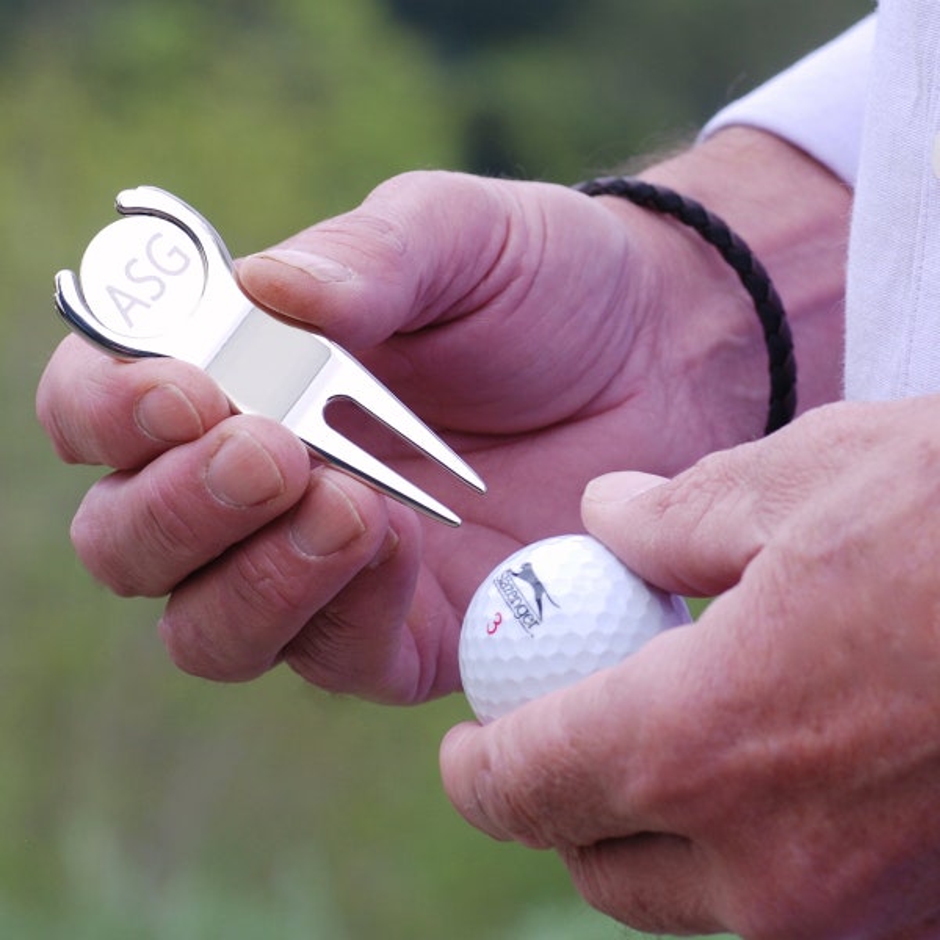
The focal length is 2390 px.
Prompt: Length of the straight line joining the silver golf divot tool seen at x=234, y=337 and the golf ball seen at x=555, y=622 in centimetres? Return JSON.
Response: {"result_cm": 8}

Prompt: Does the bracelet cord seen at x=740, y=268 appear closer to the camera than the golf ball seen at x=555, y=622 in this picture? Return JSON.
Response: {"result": false}

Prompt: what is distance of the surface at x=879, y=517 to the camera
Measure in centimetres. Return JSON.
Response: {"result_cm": 36}

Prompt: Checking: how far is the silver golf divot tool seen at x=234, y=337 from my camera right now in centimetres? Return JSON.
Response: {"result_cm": 43}

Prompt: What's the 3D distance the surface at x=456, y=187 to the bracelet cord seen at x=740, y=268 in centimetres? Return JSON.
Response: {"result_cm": 8}

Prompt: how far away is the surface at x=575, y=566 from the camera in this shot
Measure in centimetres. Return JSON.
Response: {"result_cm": 42}

